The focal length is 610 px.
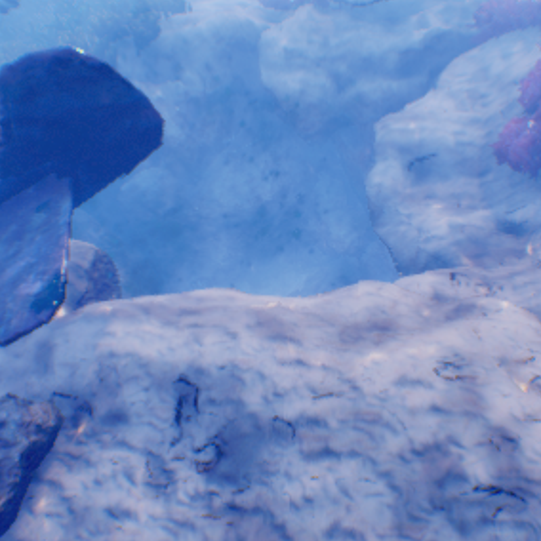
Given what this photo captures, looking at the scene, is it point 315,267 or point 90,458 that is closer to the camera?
point 90,458

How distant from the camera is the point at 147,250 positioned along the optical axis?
1646cm

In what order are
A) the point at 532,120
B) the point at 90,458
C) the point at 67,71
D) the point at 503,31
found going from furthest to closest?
1. the point at 503,31
2. the point at 532,120
3. the point at 67,71
4. the point at 90,458

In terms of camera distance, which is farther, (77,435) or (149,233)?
(149,233)

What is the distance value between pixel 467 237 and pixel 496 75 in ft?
15.3

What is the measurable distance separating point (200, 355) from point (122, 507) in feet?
5.32

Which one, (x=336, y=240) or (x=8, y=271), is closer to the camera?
(x=8, y=271)

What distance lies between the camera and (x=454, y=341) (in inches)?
233

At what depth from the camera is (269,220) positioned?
55.8 ft

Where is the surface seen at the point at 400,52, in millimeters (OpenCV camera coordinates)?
(2978, -4982, 13548)

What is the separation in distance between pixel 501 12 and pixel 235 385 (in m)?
11.0

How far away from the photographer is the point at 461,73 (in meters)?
12.7

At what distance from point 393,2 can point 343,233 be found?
20.2 feet

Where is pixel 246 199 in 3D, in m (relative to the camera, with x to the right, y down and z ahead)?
(-0.62, -1.94, 16.24)

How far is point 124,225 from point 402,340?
36.7 ft

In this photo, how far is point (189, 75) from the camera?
50.7ft

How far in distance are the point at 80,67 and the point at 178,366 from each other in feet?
11.7

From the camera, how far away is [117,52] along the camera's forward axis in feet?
49.4

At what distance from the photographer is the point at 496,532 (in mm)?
4662

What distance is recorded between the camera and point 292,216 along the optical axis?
17044 millimetres

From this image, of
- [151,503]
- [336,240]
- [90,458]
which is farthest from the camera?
[336,240]

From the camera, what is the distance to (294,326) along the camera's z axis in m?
6.62

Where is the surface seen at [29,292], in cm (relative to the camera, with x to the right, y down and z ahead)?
(-242, 21, 626)
